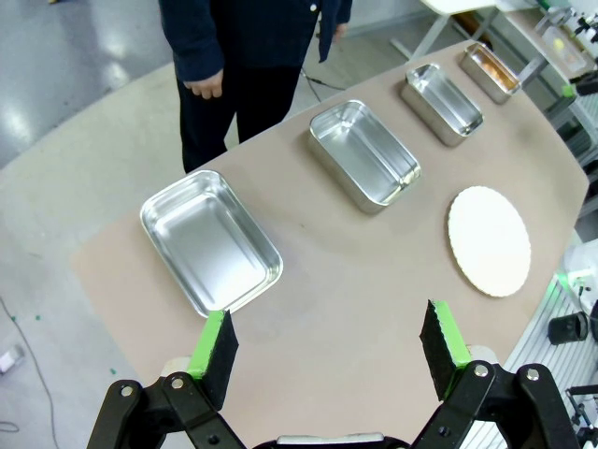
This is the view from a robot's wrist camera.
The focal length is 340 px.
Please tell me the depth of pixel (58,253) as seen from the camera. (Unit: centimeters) 120.1cm
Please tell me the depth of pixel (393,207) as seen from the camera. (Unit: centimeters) 56.4cm
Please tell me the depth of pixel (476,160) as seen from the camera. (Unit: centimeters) 65.8cm
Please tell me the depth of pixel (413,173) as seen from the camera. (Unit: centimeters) 54.5cm
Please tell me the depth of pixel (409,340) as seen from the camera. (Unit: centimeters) 48.7cm
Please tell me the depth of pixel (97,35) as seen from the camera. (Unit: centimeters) 162.3cm
